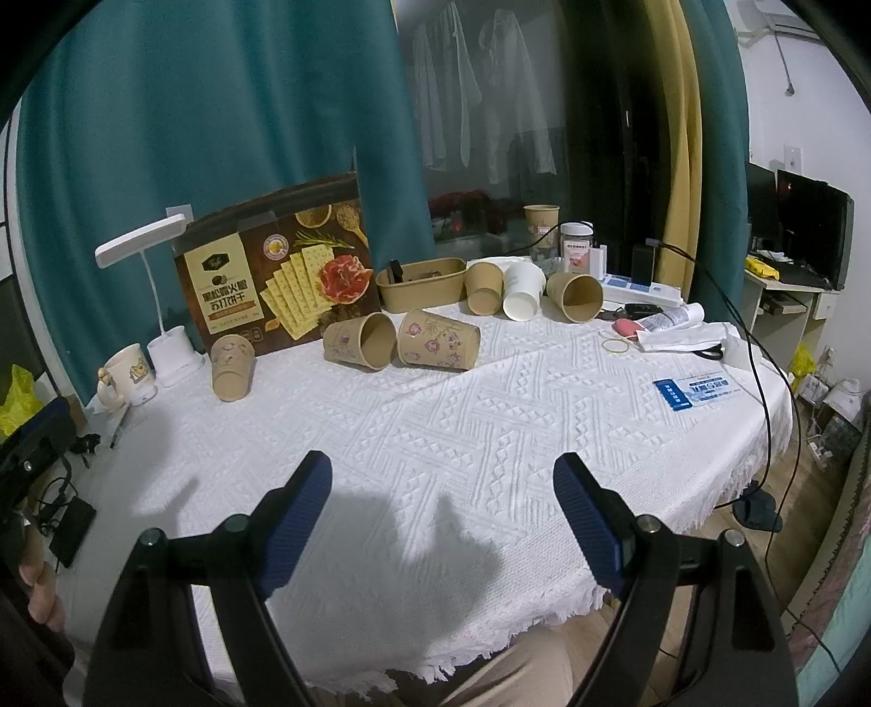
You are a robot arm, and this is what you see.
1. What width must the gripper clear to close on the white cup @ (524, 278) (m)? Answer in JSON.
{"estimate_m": 0.056}
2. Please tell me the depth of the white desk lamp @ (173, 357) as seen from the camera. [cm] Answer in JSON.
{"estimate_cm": 49.2}
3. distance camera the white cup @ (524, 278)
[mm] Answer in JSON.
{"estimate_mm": 491}
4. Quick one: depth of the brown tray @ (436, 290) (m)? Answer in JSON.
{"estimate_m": 0.576}
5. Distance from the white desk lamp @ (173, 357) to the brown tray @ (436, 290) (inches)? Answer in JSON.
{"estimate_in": 20.7}
